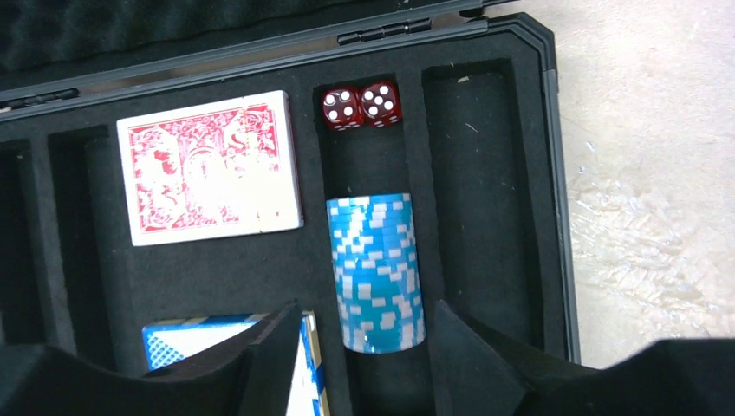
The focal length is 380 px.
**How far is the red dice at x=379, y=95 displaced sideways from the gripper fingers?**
0.6 centimeters right

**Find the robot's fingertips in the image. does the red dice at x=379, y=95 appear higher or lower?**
Higher

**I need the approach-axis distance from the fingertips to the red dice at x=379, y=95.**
Approximately 8.4 centimeters

